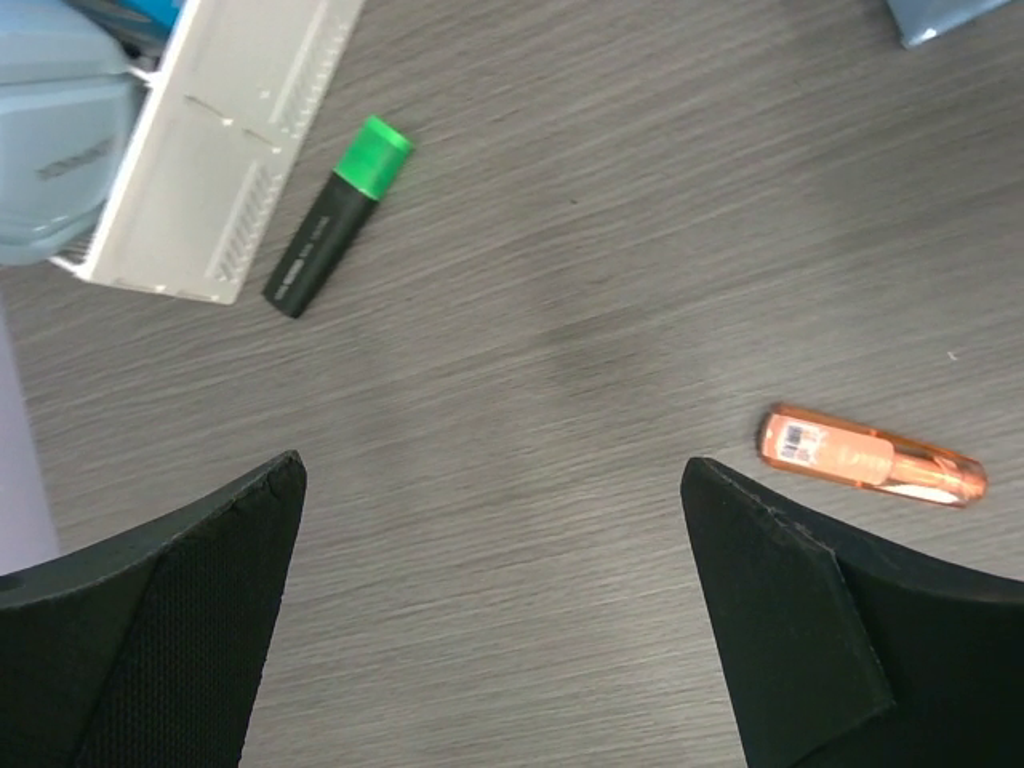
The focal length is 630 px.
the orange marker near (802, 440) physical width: 2 centimeters
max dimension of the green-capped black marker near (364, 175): 10 centimeters
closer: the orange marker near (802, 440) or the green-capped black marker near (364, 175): The orange marker
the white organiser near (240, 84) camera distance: 27 centimeters
